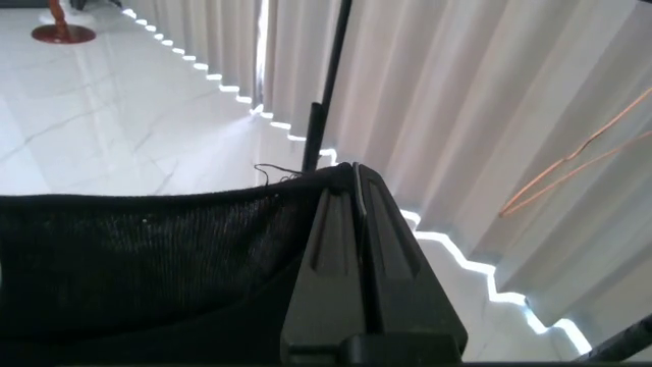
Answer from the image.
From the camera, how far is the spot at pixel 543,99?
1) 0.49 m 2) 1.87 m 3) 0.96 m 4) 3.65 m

3) 0.96 m

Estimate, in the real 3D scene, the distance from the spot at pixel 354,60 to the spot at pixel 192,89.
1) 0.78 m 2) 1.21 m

2) 1.21 m

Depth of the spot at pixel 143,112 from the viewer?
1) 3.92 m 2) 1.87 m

2) 1.87 m

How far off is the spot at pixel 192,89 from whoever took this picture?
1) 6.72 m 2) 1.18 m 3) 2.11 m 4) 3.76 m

3) 2.11 m

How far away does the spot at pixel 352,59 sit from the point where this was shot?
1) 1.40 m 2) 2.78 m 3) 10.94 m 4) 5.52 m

1) 1.40 m

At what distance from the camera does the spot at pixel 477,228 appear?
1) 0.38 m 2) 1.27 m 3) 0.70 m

2) 1.27 m

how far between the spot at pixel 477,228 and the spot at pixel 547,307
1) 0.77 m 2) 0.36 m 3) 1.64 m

2) 0.36 m

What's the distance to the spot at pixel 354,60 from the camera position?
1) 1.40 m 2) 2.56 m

1) 1.40 m

